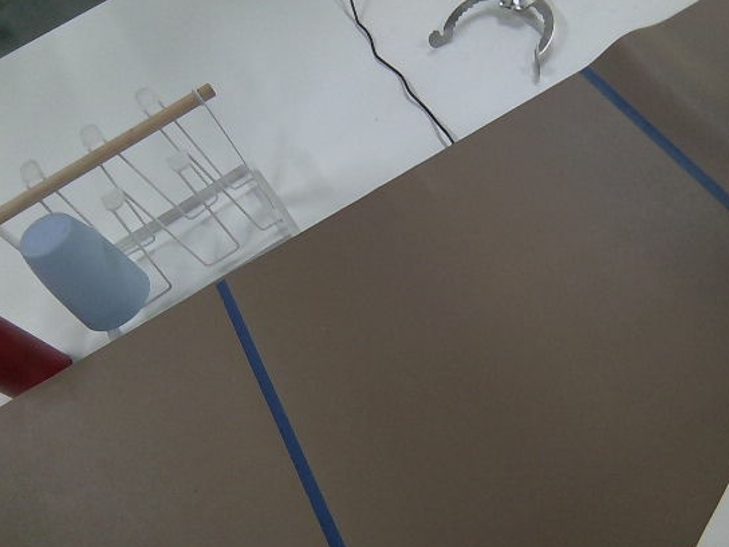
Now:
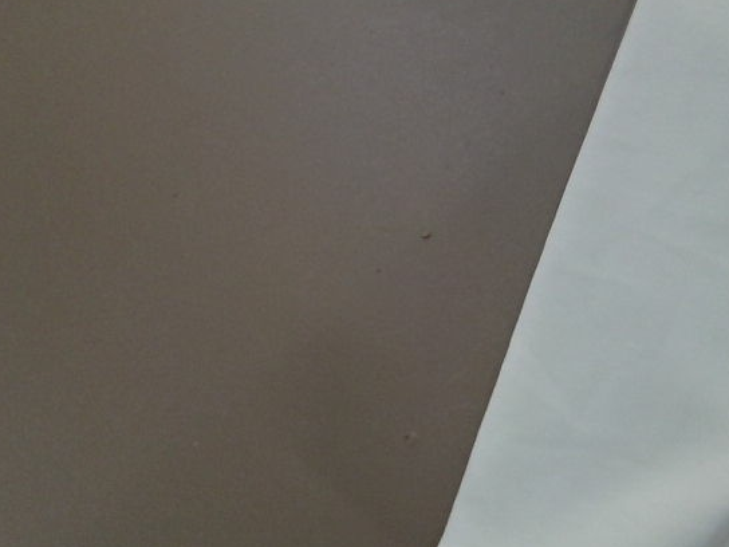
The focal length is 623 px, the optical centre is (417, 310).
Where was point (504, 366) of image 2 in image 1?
[723, 495]
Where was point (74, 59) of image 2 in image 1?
[509, 289]
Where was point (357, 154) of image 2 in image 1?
[655, 368]
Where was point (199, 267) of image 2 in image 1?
[572, 413]
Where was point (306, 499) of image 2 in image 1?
[620, 536]
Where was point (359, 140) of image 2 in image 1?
[657, 360]
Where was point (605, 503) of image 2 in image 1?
out of view
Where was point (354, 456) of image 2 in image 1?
[644, 521]
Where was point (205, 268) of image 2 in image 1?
[575, 414]
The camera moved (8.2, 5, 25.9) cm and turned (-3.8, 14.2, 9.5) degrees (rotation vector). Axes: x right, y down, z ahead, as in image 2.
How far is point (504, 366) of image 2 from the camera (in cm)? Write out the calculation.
In image 1: (723, 495)
Lens distortion: small
Corrected for the turn = (723, 495) rotated by (3.8, -14.2, -9.5) degrees = (566, 402)
Shift in x = 566 − 504 = 62 px
Pixels from centre = 566 − 417 = 149 px
Depth = (focal length × move right − pixels from centre × move ahead) ÷ shift = (623 × 8.2 − 149 × 25.9) ÷ 62 = (5108.6 − 3859.1) ÷ 62 = 1249.5 ÷ 62 = 20.2 cm
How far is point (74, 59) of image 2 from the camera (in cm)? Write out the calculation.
In image 1: (509, 289)
Lens distortion: small
Corrected for the turn = (509, 289) rotated by (3.8, -14.2, -9.5) degrees = (346, 246)
Shift in x = 346 − 74 = 272 px
Pixels from centre = 346 − 417 = -71 px
Depth = (focal length × move right − pixels from centre × move ahead) ÷ shift = (623 × 8.2 − (-71) × 25.9) ÷ 272 = (5108.6 − (-1838.9)) ÷ 272 = 6947.5 ÷ 272 = 25.5 cm
